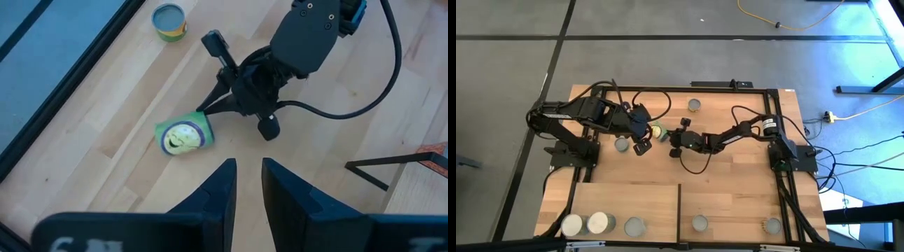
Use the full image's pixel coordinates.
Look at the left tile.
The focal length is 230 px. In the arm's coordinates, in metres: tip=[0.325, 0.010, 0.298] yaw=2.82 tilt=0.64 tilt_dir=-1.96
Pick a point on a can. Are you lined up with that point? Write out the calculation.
Can: pixel (183, 134)
Going straight down, the gripper lands at: (224, 188)
Gap right in the image ≈ -0.066 m
Gap up in the image ≈ 0.079 m
Image right, in the arm's axes = (cos(yaw), sin(yaw)) = (cos(2.82), sin(2.82)) = (-0.949, 0.316)
Image up, in the arm's axes = (-sin(yaw), cos(yaw)) = (-0.316, -0.949)
Move = gap right × image right + gap up × image up = -0.066 × (-0.949, 0.316) + 0.079 × (-0.316, -0.949) = (0.038, -0.096) m
Target = tip + move = (0.325, 0.010) + (0.038, -0.096) = (0.363, -0.086) m
Length of the move = √(0.038² + (-0.096)²) = 0.103 m
Lined up (within 0.02 m)? 0.103 ≥ 0.02, so no
